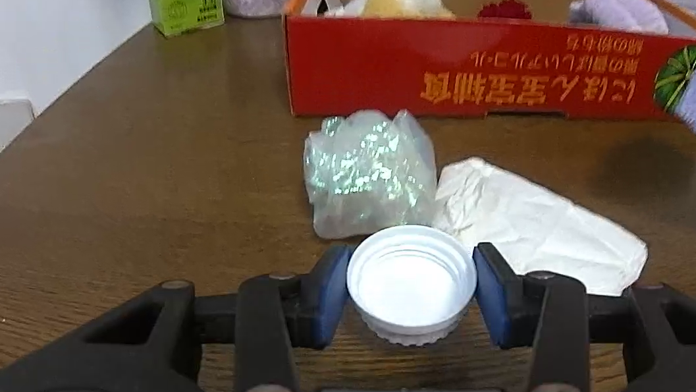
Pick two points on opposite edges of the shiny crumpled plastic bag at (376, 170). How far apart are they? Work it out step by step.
Actual span ≈ 5.8 cm
Edge pixels: (304, 182), (435, 162)
Span in pixels = √((435 - 304)² + (182 - 162)²) = 133 px
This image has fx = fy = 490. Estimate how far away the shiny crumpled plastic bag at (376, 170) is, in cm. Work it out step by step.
Depth = focal length × actual span / span in pixels = 490 × 5.8 / 133 = 21.4 cm
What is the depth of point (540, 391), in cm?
6.1
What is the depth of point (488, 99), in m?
0.328
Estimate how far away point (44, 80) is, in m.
0.667
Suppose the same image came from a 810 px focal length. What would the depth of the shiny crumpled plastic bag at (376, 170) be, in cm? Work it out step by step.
Depth = focal length × actual span / span in pixels = 810 × 5.8 / 133 = 35.3 cm
